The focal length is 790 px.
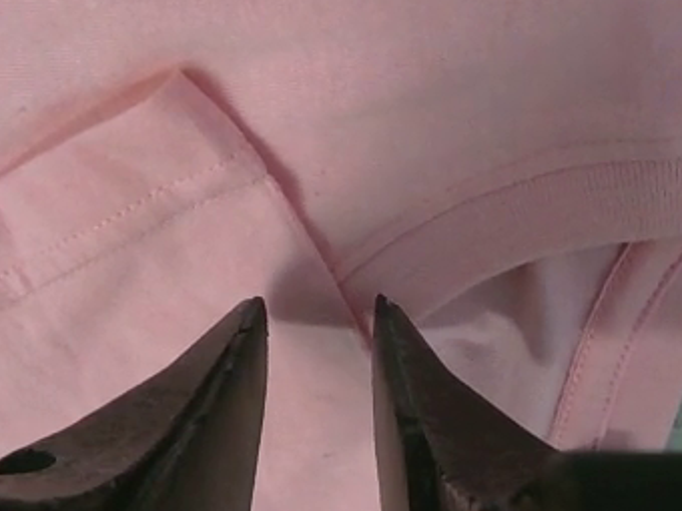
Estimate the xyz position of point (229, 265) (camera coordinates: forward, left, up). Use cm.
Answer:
(15.9, 2.2, -0.2)

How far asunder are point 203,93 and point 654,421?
0.359 ft

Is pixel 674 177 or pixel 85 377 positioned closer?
pixel 674 177

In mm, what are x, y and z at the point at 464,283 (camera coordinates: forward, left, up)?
(149, -23, -5)

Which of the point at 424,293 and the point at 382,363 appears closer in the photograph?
the point at 382,363

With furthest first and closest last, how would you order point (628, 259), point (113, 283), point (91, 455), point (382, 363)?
point (113, 283)
point (628, 259)
point (382, 363)
point (91, 455)

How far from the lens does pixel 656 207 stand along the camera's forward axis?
13.5cm

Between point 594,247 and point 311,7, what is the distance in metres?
0.066

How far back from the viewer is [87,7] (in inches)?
5.39

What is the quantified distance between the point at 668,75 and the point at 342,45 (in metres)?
0.054

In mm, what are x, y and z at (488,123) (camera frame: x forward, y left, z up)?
(134, -25, 23)

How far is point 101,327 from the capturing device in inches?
6.76

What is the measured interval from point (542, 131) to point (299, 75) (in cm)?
4.3

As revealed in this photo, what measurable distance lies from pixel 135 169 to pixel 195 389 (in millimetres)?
66

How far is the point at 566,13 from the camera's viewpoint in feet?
0.405

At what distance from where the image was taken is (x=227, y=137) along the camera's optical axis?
144 mm

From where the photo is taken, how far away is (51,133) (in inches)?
5.96

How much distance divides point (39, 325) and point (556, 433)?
0.113 meters

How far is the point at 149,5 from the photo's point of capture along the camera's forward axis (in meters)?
0.135

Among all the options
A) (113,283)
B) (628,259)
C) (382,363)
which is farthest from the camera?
(113,283)

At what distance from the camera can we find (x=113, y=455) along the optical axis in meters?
0.078

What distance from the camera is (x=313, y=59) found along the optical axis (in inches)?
5.29

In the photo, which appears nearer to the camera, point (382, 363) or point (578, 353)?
point (382, 363)
